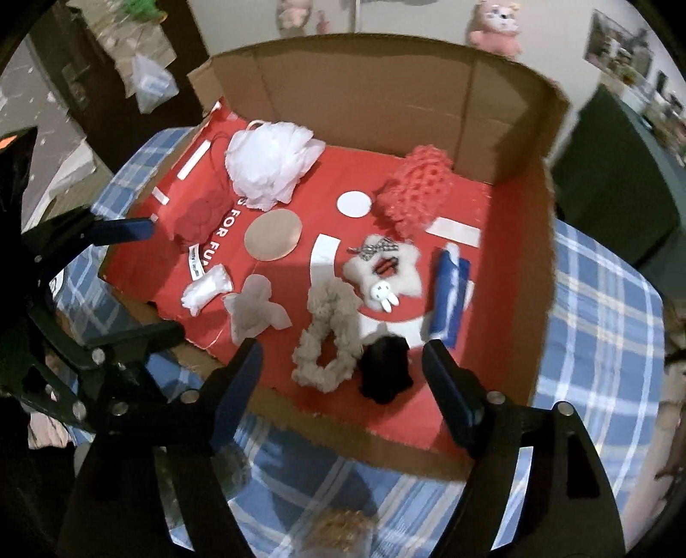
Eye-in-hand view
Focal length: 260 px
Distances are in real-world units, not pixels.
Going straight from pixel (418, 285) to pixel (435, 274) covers 2.4 cm.
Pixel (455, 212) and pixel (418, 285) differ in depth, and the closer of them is pixel (418, 285).
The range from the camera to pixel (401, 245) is 20.5 cm.
